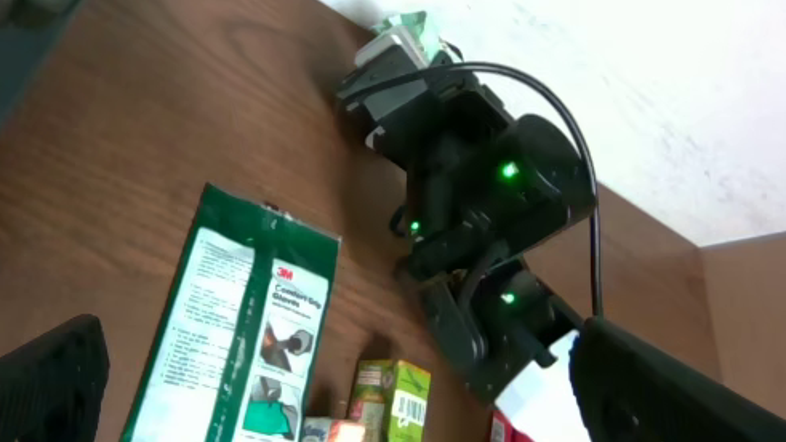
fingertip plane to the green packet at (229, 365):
21cm.
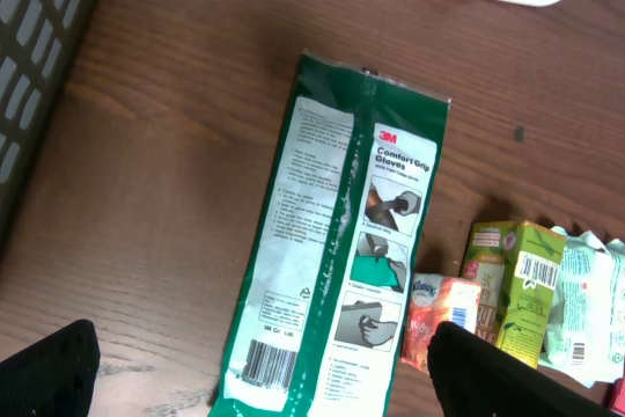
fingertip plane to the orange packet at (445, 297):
15cm.
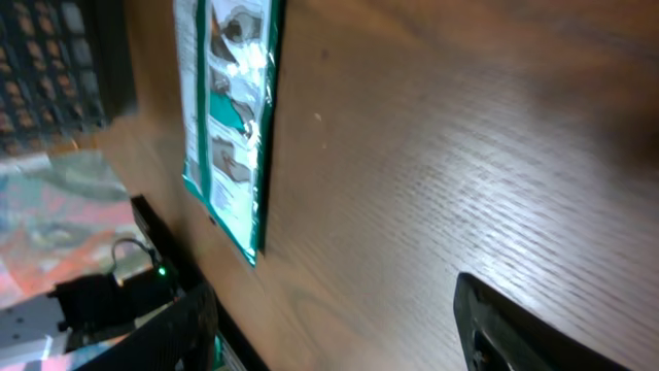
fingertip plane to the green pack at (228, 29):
16cm.
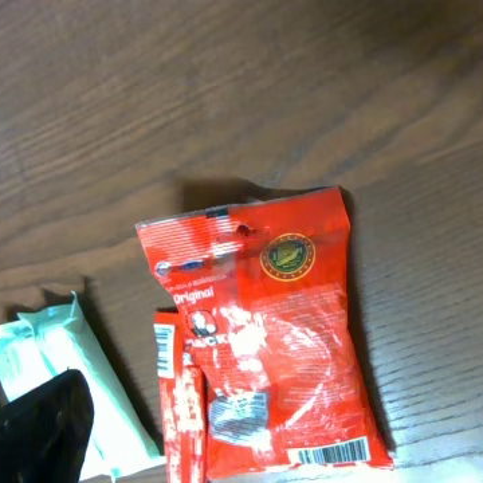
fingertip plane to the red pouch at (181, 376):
14cm.
